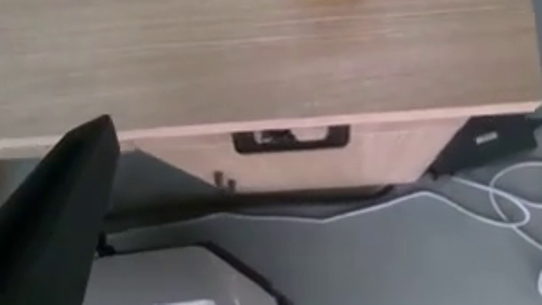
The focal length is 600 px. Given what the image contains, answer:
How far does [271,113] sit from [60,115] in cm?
15.7

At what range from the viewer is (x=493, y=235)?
3.546 ft

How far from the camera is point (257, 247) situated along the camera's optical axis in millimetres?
1128

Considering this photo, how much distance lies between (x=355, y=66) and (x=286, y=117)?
2.48 inches

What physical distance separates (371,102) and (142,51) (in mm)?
175

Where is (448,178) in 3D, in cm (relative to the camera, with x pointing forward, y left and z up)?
(110.3, -33.4, -4.9)

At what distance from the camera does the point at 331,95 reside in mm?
430

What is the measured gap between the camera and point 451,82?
426mm

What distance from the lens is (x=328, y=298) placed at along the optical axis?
109.3 cm

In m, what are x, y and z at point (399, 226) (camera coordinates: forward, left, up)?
(1.105, -0.242, -0.138)

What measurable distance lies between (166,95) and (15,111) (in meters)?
0.115

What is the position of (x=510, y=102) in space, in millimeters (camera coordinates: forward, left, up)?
(418, -171, 36)

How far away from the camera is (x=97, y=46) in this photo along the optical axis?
457 mm

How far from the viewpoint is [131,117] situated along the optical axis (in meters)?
0.443

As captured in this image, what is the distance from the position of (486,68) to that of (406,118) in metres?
0.068

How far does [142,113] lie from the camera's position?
44.2 centimetres

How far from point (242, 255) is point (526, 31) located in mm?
797

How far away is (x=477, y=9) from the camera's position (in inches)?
17.01
